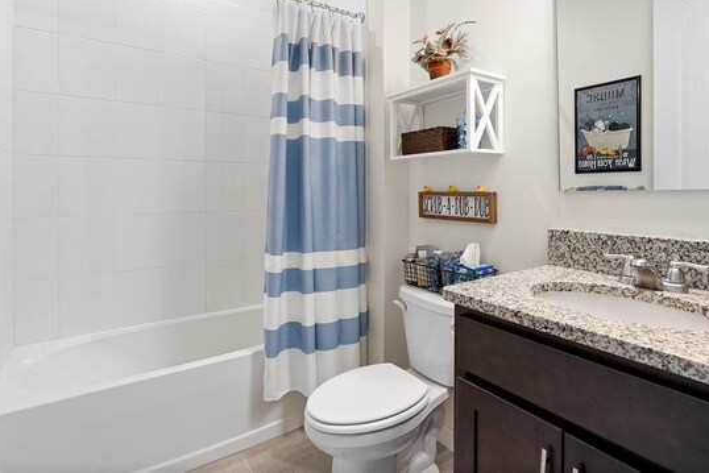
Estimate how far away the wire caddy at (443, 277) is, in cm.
165.5
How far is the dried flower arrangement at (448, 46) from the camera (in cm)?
172.1
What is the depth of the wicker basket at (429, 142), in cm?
169.2
